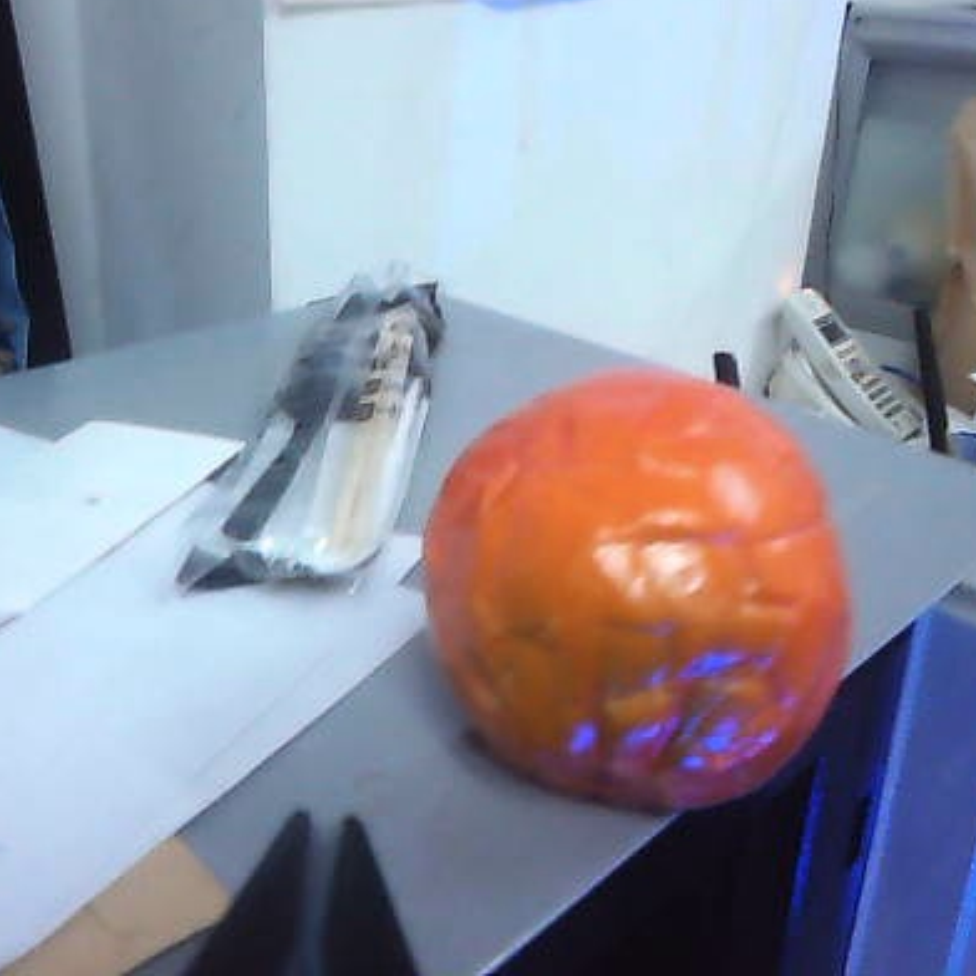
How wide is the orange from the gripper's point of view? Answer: 70 mm
